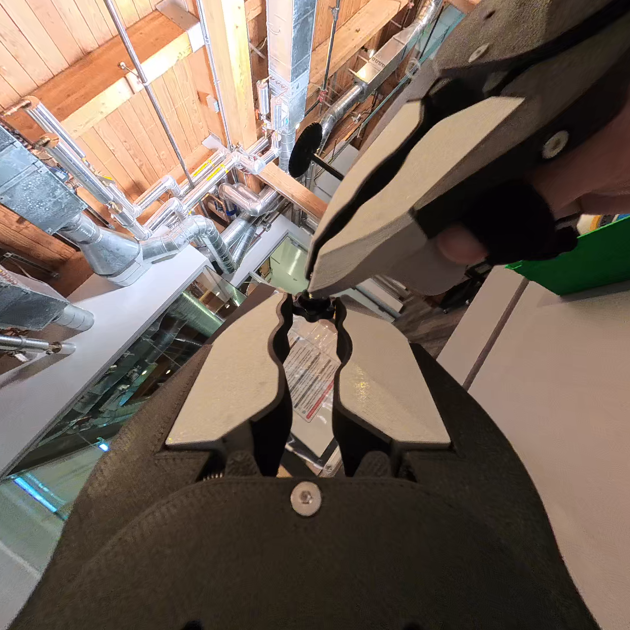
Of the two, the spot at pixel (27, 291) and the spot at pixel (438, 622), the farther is the spot at pixel (27, 291).
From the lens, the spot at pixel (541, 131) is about 0.07 meters away.
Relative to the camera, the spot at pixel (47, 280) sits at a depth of 2.63 meters.
